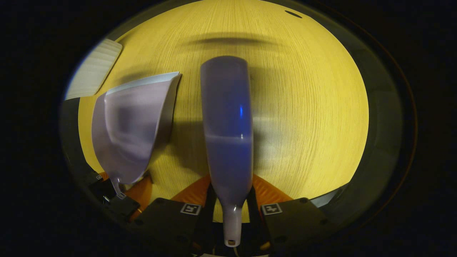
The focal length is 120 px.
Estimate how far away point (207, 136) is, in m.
0.09
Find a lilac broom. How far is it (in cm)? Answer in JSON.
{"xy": [227, 118], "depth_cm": 7.7}
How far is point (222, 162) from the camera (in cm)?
8.7
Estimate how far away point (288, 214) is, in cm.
5.3
